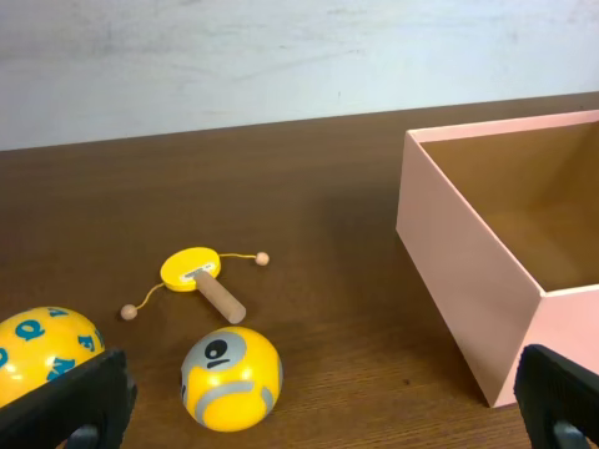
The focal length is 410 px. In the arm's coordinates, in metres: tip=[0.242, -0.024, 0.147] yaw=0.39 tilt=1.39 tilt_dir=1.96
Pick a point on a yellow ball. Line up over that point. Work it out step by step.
Yellow ball: pixel (45, 341)
Where the gripper would land: below the picture
Gap right in the picture: about -0.159 m
Gap up in the picture: about 0.085 m
Picture right, in the arm's axes = (cos(yaw), sin(yaw)) = (cos(0.39), sin(0.39)) = (0.925, 0.380)
Picture up, in the arm's axes = (-sin(yaw), cos(yaw)) = (-0.380, 0.925)
Move = gap right * picture right + gap up * picture up = -0.159 * (0.925, 0.380) + 0.085 * (-0.380, 0.925) = (-0.179, 0.018) m
New position = tip + move = (0.242, -0.024) + (-0.179, 0.018) = (0.063, -0.006) m
Distance to move = sqrt((-0.179)^2 + 0.018^2) = 0.180 m
Already lined up (within 0.02 m)? 0.180 >= 0.02, so no
